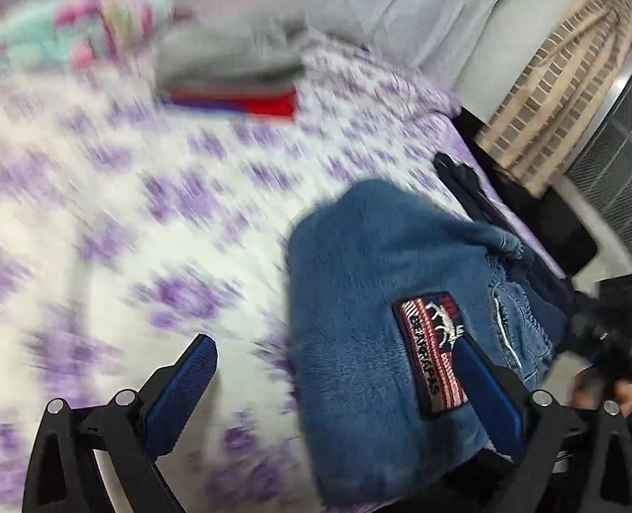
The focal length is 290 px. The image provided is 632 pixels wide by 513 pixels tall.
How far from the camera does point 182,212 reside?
20.2cm

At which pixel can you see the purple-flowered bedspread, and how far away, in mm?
(102, 213), 163 mm

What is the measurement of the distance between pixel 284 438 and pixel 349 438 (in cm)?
3.8

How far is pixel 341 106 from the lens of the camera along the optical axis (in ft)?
1.89

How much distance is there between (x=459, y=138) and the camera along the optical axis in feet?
2.70

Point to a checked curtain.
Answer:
(569, 91)

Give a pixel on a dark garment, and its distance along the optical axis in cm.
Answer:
(467, 185), 52.0 cm

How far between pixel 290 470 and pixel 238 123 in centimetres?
37.2

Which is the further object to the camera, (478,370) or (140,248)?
(140,248)

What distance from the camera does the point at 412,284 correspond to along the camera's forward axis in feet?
0.51

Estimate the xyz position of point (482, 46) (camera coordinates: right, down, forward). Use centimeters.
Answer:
(65.4, -85.9, 78.0)

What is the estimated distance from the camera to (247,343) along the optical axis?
15.8 centimetres

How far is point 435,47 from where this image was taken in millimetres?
767

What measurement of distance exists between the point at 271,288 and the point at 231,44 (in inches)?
13.30

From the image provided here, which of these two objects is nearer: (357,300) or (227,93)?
(357,300)

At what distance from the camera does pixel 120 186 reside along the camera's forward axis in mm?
189

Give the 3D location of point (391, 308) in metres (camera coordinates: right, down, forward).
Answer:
(0.040, 0.028, 0.146)

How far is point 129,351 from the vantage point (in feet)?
0.40

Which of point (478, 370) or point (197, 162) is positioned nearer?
point (478, 370)

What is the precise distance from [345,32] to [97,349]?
92.0 centimetres
